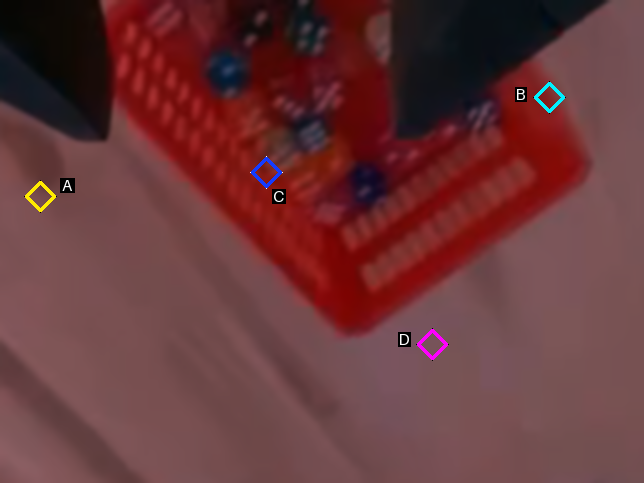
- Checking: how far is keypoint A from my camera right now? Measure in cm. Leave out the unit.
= 33.2
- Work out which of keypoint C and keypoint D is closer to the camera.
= keypoint C
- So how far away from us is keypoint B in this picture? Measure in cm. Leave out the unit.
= 29.0
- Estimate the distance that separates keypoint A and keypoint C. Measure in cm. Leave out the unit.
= 9.0
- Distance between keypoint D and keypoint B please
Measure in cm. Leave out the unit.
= 16.6
